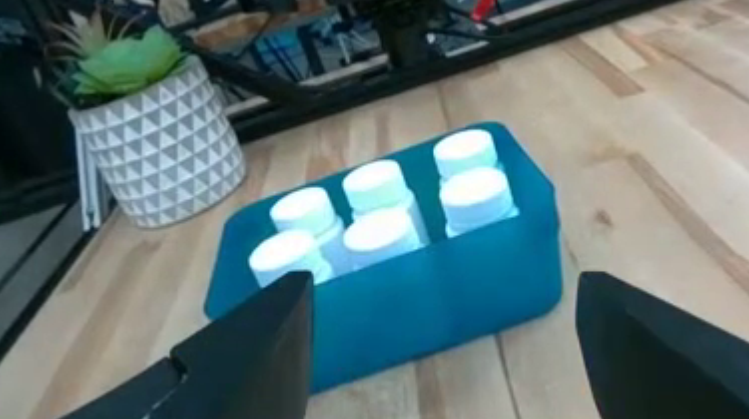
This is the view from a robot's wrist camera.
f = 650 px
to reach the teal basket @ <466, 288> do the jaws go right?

yep

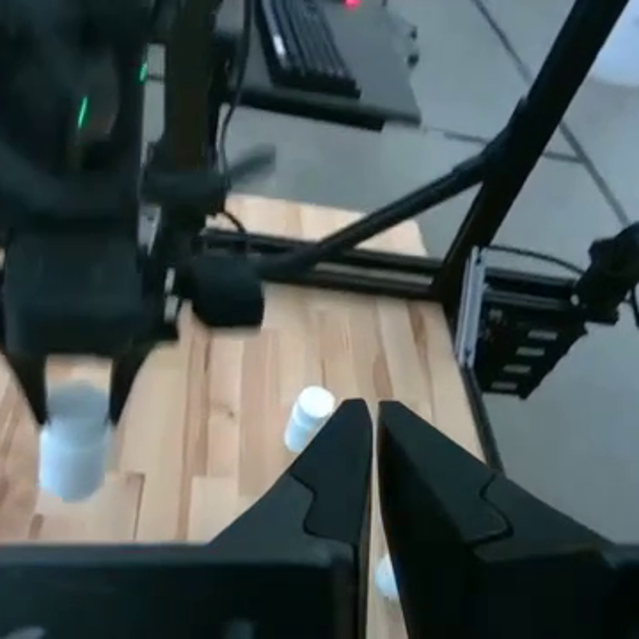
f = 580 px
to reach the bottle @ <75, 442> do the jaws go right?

nope

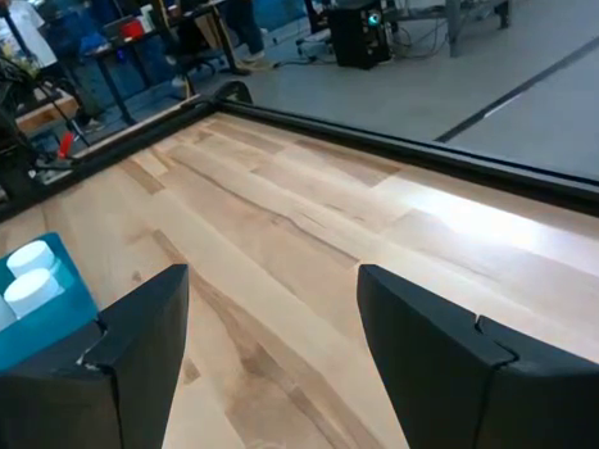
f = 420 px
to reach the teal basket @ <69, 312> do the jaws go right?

nope

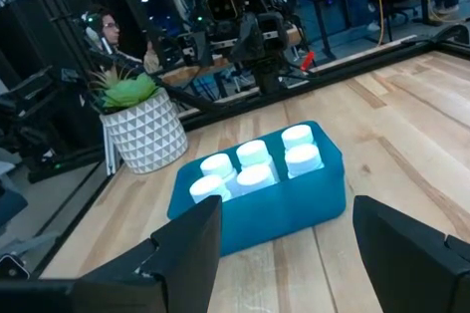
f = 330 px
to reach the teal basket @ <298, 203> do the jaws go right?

yep

